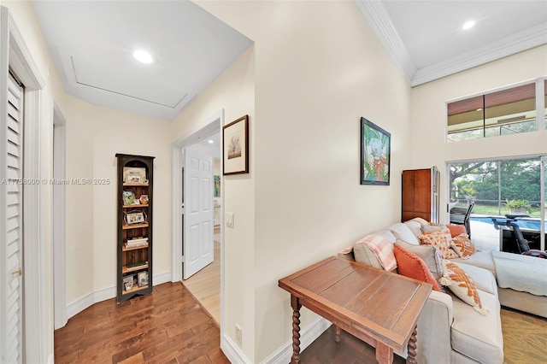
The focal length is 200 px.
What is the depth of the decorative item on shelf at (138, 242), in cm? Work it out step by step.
Opposite edges: (125, 243), (148, 241)
Physical size: about 29.4 cm
Size in the image = sqrt((148 - 125)^2 + (243 - 241)^2) = 23 px
Distance from the camera = focal length * physical size / size in the image = 200 * 29.4 / 23 = 255.7 cm
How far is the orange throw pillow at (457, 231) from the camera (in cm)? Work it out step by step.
Opposite edges: (447, 227), (465, 227)
Physical size: about 28.6 cm
Size in the image = 465 - 447 = 18 px
Distance from the camera = focal length * physical size / size in the image = 200 * 28.6 / 18 = 317.8 cm
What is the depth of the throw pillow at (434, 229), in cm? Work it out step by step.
Opposite edges: (421, 229), (447, 228)
Physical size: about 39.2 cm
Size in the image = sqrt((447 - 421)^2 + (229 - 228)^2) = 26 px
Distance from the camera = focal length * physical size / size in the image = 200 * 39.2 / 26 = 301.5 cm
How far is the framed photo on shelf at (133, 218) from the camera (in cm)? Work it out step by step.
Opposite edges: (123, 218), (146, 216)
Physical size: about 30.1 cm
Size in the image = sqrt((146 - 123)^2 + (218 - 216)^2) = 23 px
Distance from the camera = focal length * physical size / size in the image = 200 * 30.1 / 23 = 261.7 cm
